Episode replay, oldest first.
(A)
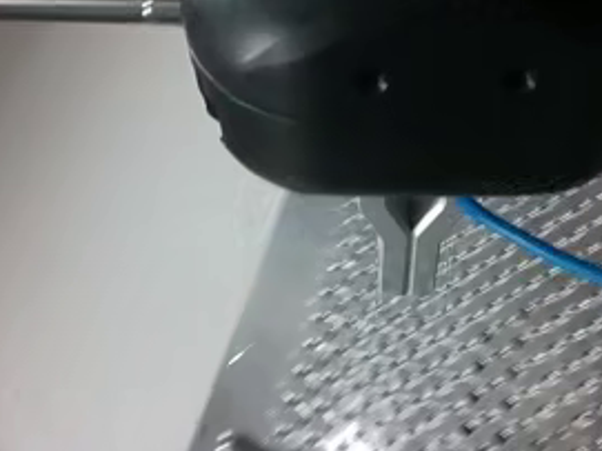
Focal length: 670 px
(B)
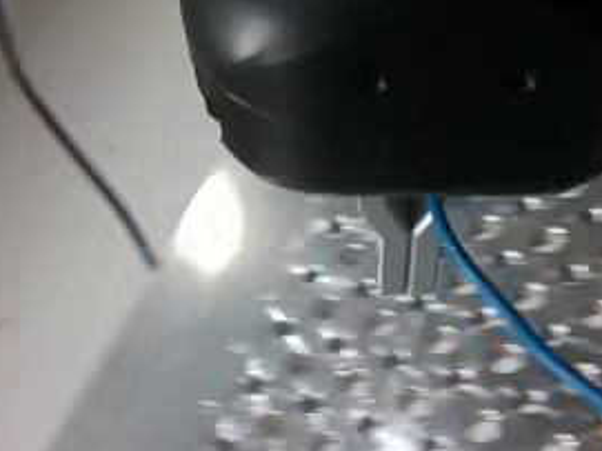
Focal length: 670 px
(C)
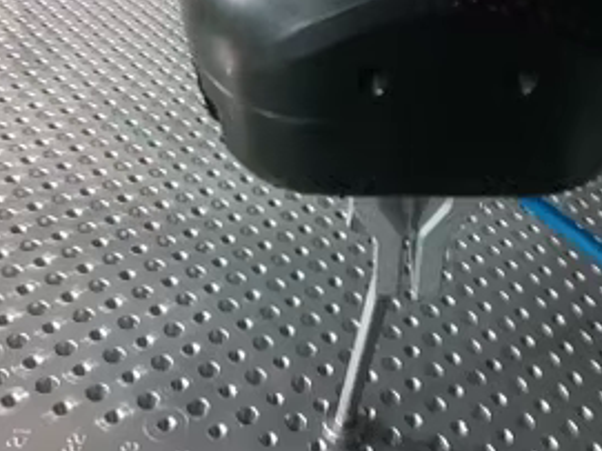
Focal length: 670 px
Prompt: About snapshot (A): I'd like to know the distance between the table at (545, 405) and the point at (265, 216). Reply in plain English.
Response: The point at (265, 216) lies at a distance from the table at (545, 405) of about 24.3 centimetres.

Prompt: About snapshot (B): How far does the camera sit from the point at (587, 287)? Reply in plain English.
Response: From the lens, the point at (587, 287) is about 18.8 centimetres away.

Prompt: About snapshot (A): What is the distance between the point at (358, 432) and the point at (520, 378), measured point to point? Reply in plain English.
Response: Between the point at (358, 432) and the point at (520, 378), the distance is 10.2 centimetres.

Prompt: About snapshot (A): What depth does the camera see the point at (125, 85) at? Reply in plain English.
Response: The camera's distance to the point at (125, 85) comes out to 64.8 centimetres.

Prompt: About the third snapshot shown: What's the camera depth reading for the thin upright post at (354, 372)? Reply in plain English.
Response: The thin upright post at (354, 372) is at a depth of 25.1 centimetres.

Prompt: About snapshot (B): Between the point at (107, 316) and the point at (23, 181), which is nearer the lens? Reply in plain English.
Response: Weighing the point at (23, 181) against the point at (107, 316) for camera distance, the nearer is the point at (107, 316).

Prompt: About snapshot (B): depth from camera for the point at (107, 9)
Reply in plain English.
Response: The point at (107, 9) sits 37.1 centimetres from the camera.

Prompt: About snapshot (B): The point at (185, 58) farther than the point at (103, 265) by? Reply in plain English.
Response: The distance from the camera to the point at (185, 58) exceeds that to the point at (103, 265) by 5.4 centimetres.

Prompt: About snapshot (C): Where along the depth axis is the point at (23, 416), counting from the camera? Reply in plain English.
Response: Seen from the camera, the point at (23, 416) lies at a depth of 26.5 centimetres.

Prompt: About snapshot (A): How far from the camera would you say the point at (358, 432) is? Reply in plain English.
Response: Relative to the camera, the point at (358, 432) sits at a depth of 40.4 centimetres.

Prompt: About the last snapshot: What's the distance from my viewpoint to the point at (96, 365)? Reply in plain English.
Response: The point at (96, 365) has a depth from the camera of 28.9 centimetres.

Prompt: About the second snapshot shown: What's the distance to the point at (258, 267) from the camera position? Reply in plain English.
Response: The depth of the point at (258, 267) is 23.6 centimetres.

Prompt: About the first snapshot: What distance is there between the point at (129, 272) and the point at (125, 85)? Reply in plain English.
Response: The direct distance between the point at (129, 272) and the point at (125, 85) works out to 20.5 centimetres.

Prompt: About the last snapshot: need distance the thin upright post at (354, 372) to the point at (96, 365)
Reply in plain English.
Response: The distance from the thin upright post at (354, 372) to the point at (96, 365) is 11.2 centimetres.

